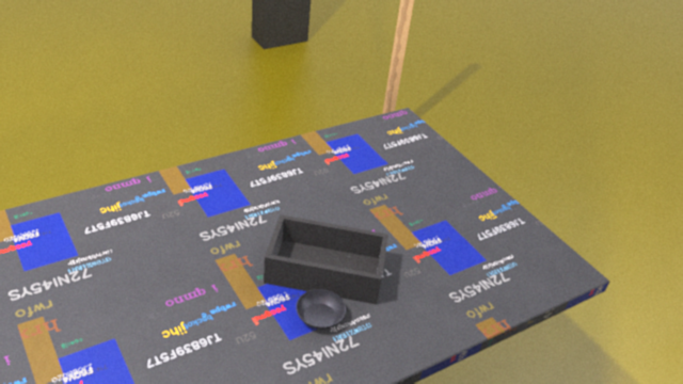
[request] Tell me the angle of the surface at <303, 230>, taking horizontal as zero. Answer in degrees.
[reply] 90
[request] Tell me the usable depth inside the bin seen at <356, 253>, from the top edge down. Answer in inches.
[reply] 2.1
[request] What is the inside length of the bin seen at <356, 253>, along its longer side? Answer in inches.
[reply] 7.0
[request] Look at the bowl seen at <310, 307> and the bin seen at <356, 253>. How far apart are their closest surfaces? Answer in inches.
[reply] 0.4
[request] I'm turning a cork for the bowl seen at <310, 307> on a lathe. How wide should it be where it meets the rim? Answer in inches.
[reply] 3.1
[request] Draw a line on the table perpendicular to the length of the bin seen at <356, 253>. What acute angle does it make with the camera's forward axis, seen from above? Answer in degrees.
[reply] 9
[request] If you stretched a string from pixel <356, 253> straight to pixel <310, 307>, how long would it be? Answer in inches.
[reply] 6.0
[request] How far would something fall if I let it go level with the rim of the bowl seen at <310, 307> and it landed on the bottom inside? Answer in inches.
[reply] 0.8
